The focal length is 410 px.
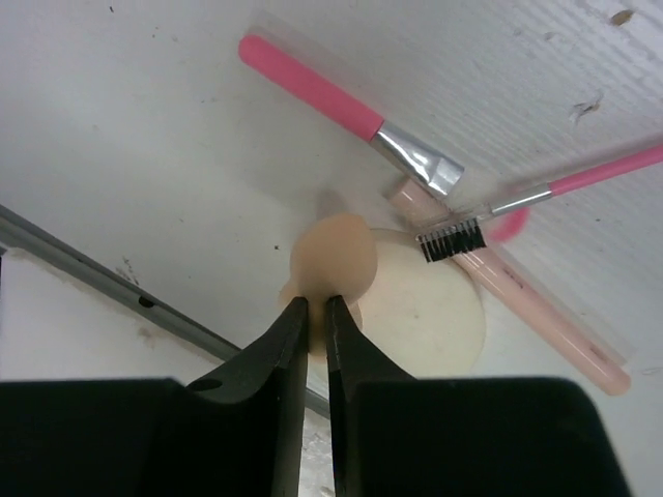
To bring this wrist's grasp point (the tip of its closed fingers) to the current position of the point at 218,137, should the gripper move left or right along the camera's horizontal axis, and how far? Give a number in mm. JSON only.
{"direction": "left", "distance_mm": 42}

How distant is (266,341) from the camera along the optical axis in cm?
10.4

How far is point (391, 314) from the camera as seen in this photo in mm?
187

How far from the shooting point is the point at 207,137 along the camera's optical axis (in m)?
0.168

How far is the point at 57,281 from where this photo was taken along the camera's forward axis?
0.729ft

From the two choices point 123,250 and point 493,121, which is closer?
point 493,121

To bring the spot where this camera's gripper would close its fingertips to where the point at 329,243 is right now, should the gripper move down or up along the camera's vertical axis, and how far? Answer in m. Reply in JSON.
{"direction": "up", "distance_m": 0.022}

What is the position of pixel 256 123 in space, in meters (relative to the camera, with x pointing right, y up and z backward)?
(-0.030, 0.050, -0.161)

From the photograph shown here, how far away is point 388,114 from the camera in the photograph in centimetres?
14.9

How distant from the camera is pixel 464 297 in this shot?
17.5 cm

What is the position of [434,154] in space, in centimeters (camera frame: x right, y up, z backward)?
(3.7, 3.6, -15.1)

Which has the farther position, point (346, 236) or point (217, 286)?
point (217, 286)

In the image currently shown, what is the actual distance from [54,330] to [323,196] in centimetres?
19.1

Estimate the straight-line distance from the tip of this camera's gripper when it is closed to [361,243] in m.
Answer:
0.027

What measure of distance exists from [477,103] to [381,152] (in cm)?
3.7

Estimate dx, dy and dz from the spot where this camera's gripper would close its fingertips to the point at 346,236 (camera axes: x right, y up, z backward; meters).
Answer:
(0.010, 0.025, -0.002)

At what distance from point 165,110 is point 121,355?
150 millimetres

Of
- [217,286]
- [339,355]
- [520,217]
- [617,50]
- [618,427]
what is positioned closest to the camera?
[618,427]

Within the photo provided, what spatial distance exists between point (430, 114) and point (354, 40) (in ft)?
0.120

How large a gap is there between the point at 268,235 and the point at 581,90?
130 mm

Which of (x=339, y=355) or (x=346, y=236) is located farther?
(x=346, y=236)

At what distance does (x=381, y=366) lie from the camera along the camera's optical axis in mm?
85

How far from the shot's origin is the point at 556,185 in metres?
0.141

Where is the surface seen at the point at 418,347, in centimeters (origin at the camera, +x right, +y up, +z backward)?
(3.9, -4.5, -19.1)

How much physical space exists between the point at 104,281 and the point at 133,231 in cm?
4.2

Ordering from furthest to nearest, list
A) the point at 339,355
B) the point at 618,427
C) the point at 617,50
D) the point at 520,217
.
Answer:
the point at 520,217 > the point at 617,50 > the point at 339,355 > the point at 618,427

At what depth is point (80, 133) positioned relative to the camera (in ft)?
0.591
